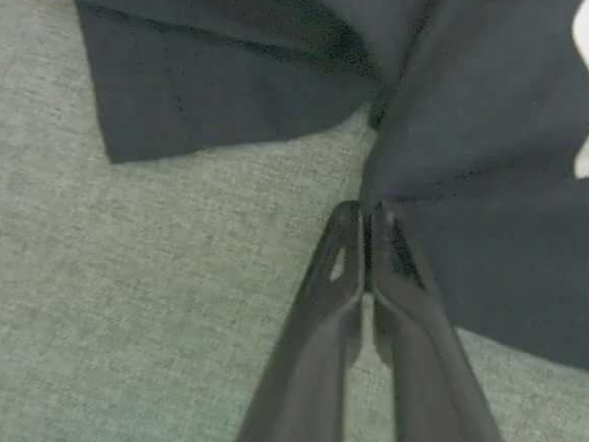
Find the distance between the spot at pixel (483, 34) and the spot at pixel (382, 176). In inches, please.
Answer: 1.7 in.
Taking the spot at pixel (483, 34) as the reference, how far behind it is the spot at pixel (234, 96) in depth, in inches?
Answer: 0.9 in.
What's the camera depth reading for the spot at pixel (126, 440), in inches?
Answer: 5.4 in.
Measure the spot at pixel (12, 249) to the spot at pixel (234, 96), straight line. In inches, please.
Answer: 2.7 in.
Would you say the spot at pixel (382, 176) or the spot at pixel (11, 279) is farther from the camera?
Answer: The spot at pixel (11, 279).
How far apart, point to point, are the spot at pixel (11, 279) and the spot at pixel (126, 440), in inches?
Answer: 2.0 in.
